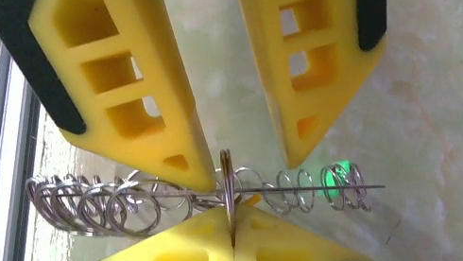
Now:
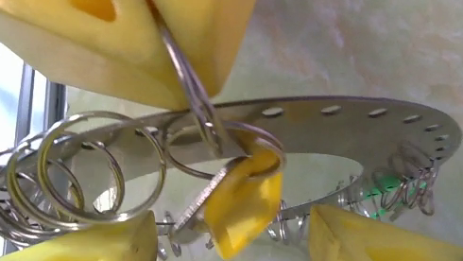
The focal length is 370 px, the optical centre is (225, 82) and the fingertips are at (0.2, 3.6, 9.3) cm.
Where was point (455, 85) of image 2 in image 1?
[415, 85]
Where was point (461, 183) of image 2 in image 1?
[394, 170]
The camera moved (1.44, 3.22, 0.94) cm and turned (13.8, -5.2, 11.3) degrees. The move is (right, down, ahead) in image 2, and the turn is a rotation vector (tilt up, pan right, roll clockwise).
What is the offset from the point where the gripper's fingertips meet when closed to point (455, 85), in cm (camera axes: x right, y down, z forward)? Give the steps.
Same point in image 1: (415, 85)
Lens distortion: small
Without the rotation = (415, 85) rotated by (-13.8, 5.2, -11.3) degrees = (470, 134)
Parallax in y = 134 - 85 = 49 px
Pixels from centre = 134 - 82 = 52 px
Depth = (focal length · move down - pixels from centre · move ahead) / parallax = (370 · 3.22 - 52 · 0.94) / 49 = (1191.4 - 48.88) / 49 = 1142.52 / 49 = 23.3 cm
Right of the camera ≈ 14.7 cm
Down from the camera ≈ 0.2 cm
From the fingertips = (right, down, depth) - fingertips = (14.7, 0.2, 23.3) - (0.2, 3.6, 9.3) = (14.5, -3.4, 14.0) cm
Is that point where the fingertips would close? no
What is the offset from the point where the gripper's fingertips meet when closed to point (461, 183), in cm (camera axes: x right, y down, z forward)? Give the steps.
Same point in image 1: (394, 170)
Lens distortion: small
Without the rotation = (394, 170) rotated by (-13.8, 5.2, -11.3) degrees = (479, 234)
Parallax in y = 234 - 183 = 51 px
Pixels from centre = 234 - 82 = 152 px
Depth = (focal length · move down - pixels from centre · move ahead) / parallax = (370 · 3.22 - 152 · 0.94) / 51 = (1191.4 - 142.88) / 51 = 1048.52 / 51 = 20.6 cm
Right of the camera ≈ 13.3 cm
Down from the camera ≈ 5.8 cm
From the fingertips = (right, down, depth) - fingertips = (13.3, 5.8, 20.6) - (0.2, 3.6, 9.3) = (13.1, 2.2, 11.3) cm
Is that point where the fingertips would close? no
